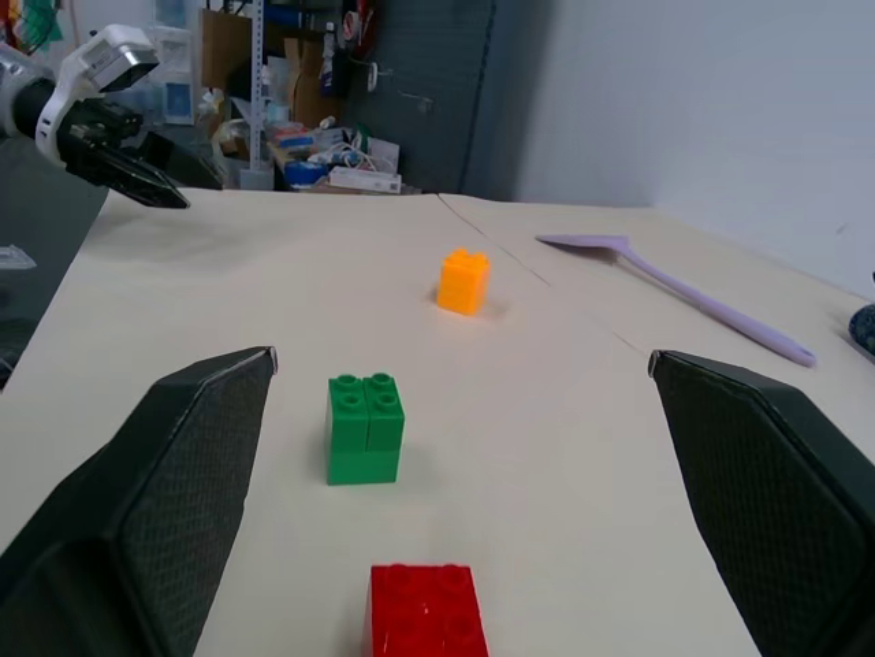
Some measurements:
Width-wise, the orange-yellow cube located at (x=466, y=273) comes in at 3.6cm.
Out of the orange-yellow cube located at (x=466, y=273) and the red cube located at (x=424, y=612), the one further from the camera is the orange-yellow cube.
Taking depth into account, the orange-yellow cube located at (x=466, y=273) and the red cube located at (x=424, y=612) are 28.5cm apart.
